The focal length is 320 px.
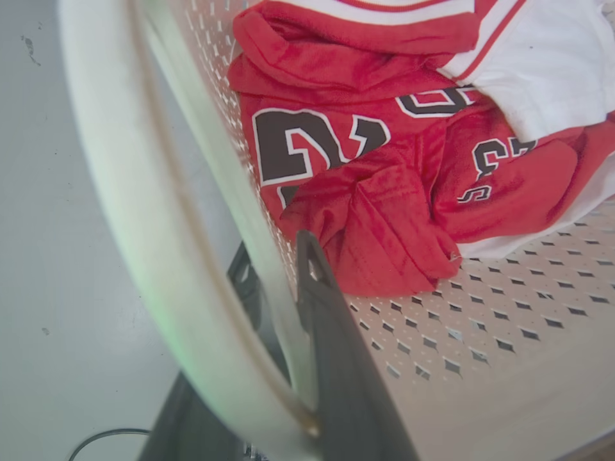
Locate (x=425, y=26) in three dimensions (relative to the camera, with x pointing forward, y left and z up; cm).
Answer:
(17.5, -6.6, 11.5)

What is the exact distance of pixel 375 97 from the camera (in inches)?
7.70

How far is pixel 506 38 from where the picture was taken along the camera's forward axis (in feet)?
0.631

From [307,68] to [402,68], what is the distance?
5.7 centimetres

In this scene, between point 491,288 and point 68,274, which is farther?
point 68,274

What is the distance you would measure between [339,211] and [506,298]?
0.343 feet

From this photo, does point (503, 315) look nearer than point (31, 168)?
Yes

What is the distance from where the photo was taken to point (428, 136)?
0.671 feet

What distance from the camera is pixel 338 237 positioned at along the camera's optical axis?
213 mm

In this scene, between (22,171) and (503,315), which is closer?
(503,315)

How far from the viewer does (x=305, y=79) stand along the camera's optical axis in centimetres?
18.2

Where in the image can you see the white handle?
[129, 193]

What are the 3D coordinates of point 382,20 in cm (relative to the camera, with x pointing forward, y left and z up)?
(17.5, -4.2, 11.9)

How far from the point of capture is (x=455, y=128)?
0.202m

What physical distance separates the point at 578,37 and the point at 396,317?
0.211 meters

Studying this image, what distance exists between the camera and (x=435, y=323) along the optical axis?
177 millimetres

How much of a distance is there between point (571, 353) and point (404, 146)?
138mm

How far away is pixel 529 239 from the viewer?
0.684 ft
